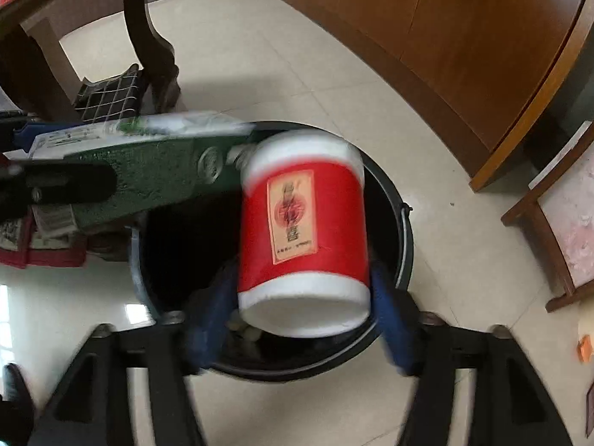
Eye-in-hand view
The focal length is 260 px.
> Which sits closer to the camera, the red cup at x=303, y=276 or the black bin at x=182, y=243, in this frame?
The red cup.
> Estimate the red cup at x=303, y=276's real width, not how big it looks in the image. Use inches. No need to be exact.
2 in.
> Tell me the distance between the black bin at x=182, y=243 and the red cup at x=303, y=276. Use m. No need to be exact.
0.24 m.
